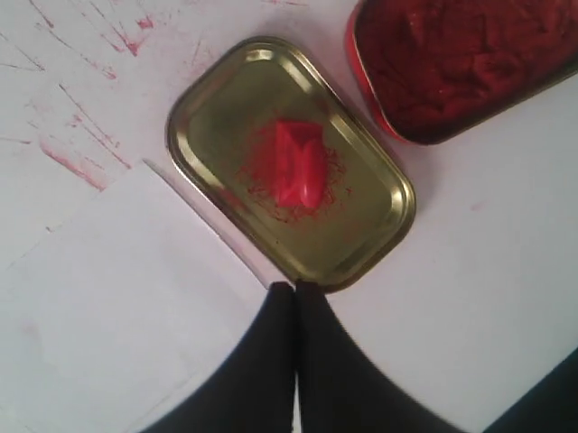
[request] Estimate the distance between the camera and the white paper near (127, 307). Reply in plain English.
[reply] Around 24 cm.
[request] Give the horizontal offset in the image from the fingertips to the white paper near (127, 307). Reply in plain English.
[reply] My estimate is 9 cm to the left.
